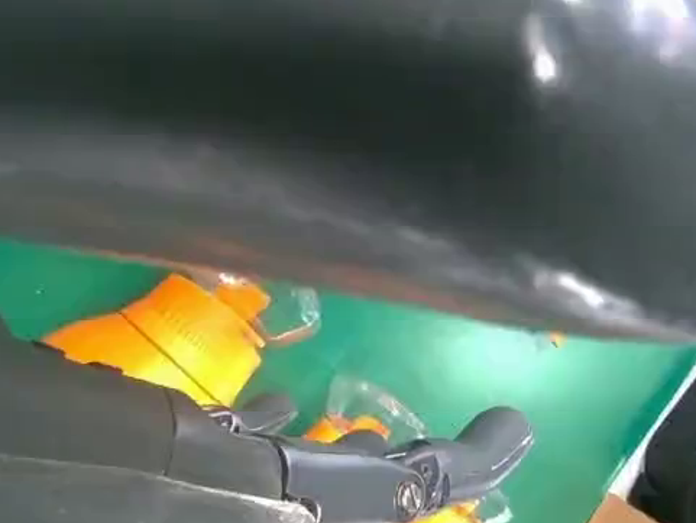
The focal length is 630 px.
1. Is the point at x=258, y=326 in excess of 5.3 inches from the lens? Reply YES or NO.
YES
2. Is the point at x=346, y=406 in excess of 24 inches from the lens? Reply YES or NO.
NO
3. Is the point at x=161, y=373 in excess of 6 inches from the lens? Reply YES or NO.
YES
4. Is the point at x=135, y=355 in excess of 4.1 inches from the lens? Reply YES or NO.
YES
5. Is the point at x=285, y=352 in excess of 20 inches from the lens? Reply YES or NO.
NO
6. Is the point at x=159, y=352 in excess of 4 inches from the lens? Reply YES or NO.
YES
